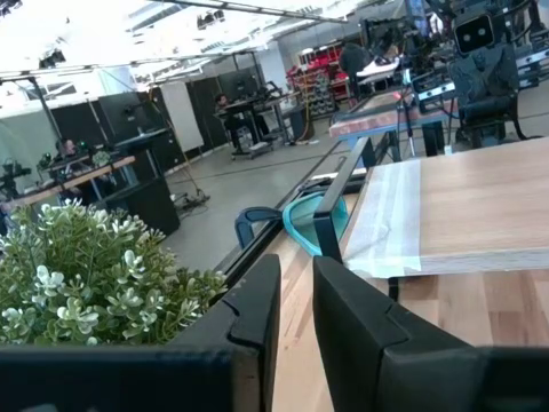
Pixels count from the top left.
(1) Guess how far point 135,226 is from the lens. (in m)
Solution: 0.24 meters.
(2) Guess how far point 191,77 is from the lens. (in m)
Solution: 5.17 meters.
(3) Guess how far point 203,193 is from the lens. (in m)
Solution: 4.67 meters.
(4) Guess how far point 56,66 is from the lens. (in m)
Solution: 4.10 meters.
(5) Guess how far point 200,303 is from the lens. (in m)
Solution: 0.25 meters.
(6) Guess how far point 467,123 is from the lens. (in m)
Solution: 0.68 meters.
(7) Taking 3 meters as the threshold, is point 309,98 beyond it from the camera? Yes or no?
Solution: Yes.
